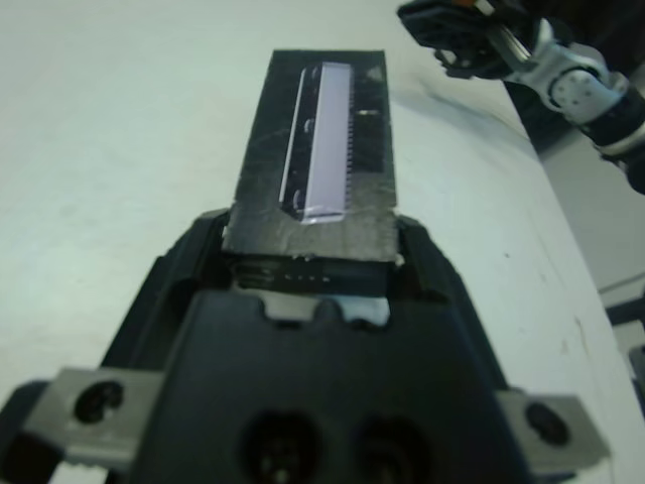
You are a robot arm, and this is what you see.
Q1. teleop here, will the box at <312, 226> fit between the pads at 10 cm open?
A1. yep

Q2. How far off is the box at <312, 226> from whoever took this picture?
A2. Around 0.095 m.

